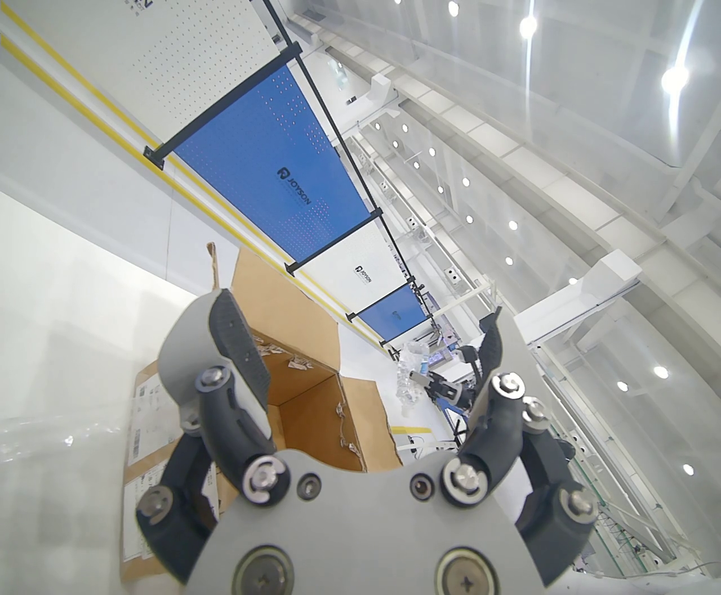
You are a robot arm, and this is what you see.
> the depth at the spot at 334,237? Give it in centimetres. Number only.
272.1
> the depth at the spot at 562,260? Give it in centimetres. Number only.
524.5
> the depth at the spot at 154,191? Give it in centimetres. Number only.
160.0
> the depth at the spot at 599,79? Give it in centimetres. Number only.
341.5
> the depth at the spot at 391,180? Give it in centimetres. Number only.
734.5
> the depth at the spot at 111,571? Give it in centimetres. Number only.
22.4
